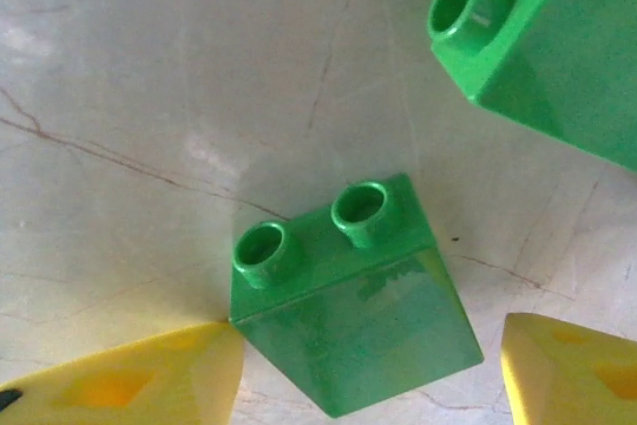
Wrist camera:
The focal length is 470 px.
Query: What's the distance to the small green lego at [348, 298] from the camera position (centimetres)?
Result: ~6.7 cm.
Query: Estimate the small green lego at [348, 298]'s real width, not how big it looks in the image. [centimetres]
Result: ~3.1 cm.
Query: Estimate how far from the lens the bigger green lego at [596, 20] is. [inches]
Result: ~1.9 in.
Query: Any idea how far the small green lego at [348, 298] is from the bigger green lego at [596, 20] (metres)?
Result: ~0.047 m.
